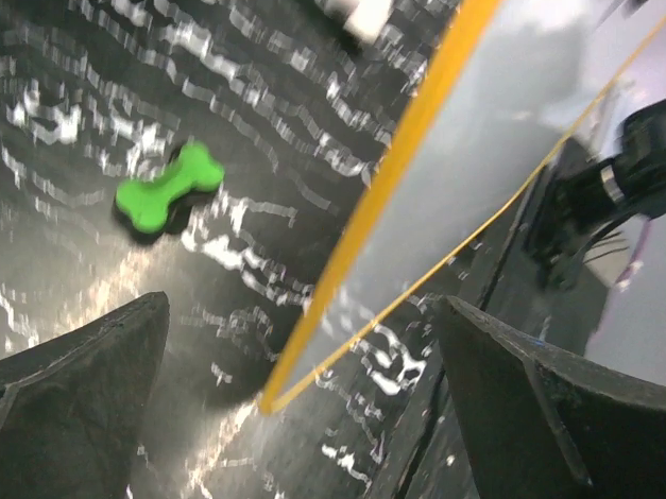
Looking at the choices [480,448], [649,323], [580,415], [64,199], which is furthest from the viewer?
[649,323]

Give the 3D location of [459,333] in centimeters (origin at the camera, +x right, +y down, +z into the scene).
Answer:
(3.5, 2.4, 13.0)

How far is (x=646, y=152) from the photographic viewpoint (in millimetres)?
416

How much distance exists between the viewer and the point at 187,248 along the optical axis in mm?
313

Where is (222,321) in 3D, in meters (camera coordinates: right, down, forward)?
(-0.075, 0.049, 0.309)

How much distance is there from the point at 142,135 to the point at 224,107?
0.234 ft

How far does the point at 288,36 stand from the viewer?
1.377 ft

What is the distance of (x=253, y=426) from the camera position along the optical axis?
0.30 m

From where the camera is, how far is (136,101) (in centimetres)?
33.1

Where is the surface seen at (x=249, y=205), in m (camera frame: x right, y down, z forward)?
(-0.064, -0.033, 0.346)

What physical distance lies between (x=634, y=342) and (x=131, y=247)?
0.51 meters

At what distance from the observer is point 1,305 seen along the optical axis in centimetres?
25.2

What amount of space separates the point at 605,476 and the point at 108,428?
9.9 cm

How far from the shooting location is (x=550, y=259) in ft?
1.56

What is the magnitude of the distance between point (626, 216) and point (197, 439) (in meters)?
0.45

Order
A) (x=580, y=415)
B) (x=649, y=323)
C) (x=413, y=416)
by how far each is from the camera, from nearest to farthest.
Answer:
(x=580, y=415), (x=413, y=416), (x=649, y=323)

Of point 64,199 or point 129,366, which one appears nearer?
point 129,366

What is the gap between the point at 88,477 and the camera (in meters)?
0.09

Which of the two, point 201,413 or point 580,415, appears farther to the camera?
point 201,413

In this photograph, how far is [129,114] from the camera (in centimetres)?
32.5

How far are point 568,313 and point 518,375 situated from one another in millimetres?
429

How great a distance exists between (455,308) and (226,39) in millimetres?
343

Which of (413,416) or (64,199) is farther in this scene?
(413,416)
